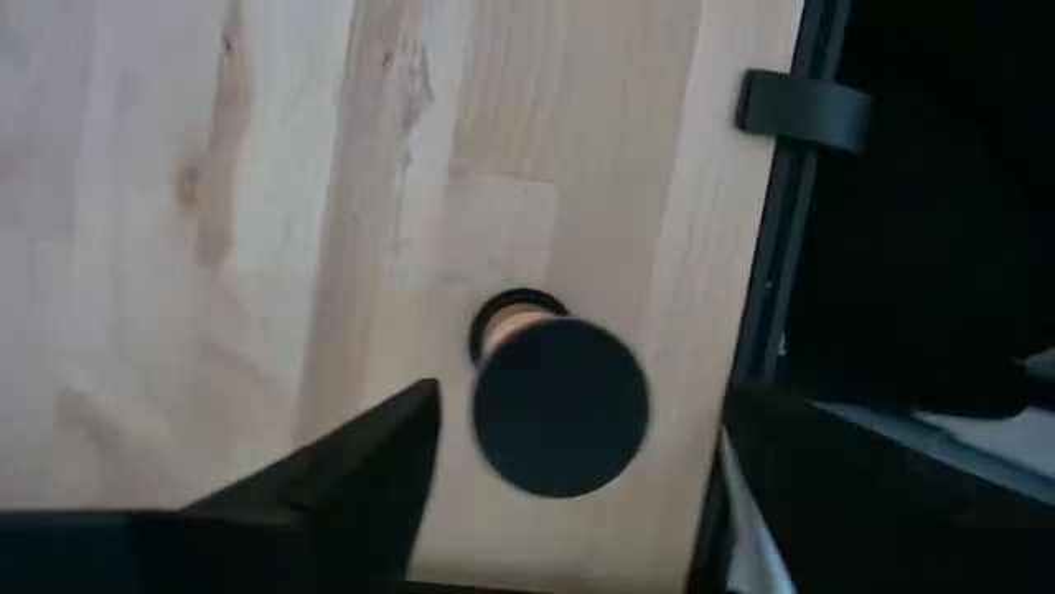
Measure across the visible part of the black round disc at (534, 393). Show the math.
True size ≈ 4.3 cm
Edges: (472, 397), (646, 387)
Size in pixels = √((646 - 472)² + (397 - 387)²) = 174 px
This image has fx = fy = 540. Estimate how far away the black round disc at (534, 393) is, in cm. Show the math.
Depth = focal length × true size / size in pixels = 540 × 4.3 / 174 = 13.3 cm
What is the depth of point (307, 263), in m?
0.21
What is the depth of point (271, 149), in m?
0.21
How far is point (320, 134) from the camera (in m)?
0.21
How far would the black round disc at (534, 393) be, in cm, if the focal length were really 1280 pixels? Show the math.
Depth = focal length × true size / size in pixels = 1280 × 4.3 / 174 = 31.6 cm
